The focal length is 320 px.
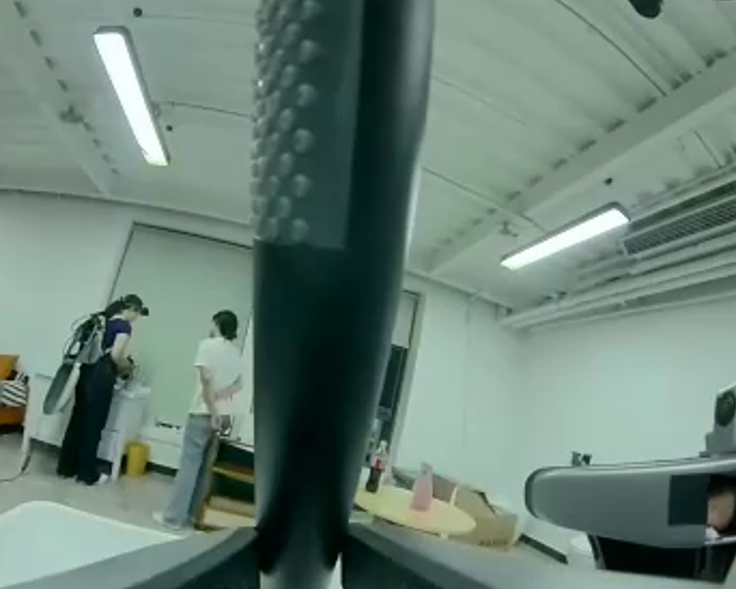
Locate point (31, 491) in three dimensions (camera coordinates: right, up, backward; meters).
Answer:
(-2.122, -1.154, -1.109)

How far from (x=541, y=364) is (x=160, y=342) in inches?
169.76

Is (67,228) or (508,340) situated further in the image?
(508,340)

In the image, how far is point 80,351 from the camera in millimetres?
1804

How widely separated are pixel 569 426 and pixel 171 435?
409.9cm

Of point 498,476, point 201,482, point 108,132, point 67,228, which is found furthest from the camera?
point 498,476

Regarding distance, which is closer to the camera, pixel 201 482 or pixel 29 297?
pixel 201 482

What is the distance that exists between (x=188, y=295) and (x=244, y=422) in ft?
5.541

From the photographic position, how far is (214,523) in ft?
5.233

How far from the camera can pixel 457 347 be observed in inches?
151.96

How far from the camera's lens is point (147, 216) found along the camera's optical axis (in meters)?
3.050

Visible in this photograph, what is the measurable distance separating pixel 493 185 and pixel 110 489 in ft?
12.204

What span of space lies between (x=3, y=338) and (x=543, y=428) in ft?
19.582

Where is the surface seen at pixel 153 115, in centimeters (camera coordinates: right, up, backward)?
(-123.8, 120.2, -171.4)

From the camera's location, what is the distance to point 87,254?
266.9 cm

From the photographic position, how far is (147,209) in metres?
3.065

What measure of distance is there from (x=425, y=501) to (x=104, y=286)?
3.412 meters

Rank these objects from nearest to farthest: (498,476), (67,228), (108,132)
(108,132) → (67,228) → (498,476)

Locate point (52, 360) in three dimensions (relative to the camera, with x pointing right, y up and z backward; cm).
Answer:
(-306.4, -47.9, -223.2)

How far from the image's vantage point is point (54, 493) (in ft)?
4.014

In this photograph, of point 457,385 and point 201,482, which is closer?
point 201,482

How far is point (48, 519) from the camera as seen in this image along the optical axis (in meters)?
0.490

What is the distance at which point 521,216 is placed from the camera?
2448 mm
